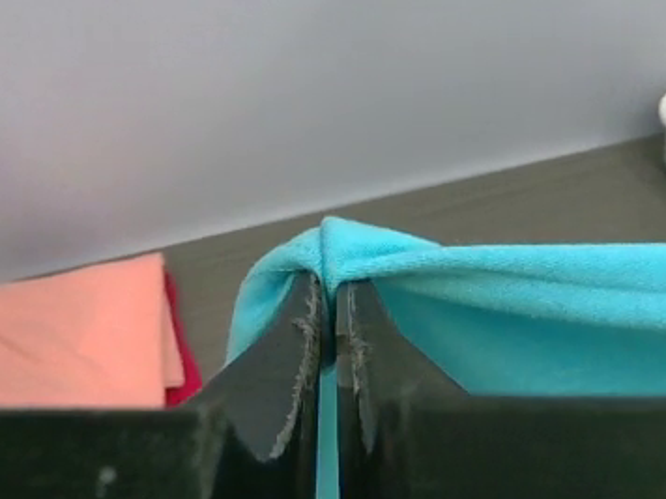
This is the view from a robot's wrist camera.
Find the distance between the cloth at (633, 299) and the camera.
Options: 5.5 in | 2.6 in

5.5 in

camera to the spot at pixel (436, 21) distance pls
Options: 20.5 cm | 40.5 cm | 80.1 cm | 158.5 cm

80.1 cm

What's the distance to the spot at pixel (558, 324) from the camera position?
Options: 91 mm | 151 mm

151 mm

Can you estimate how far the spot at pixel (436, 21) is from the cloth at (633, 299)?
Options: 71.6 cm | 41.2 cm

71.6 cm

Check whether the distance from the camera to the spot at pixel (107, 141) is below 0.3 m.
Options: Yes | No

No

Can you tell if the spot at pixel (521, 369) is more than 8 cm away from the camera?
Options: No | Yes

Yes

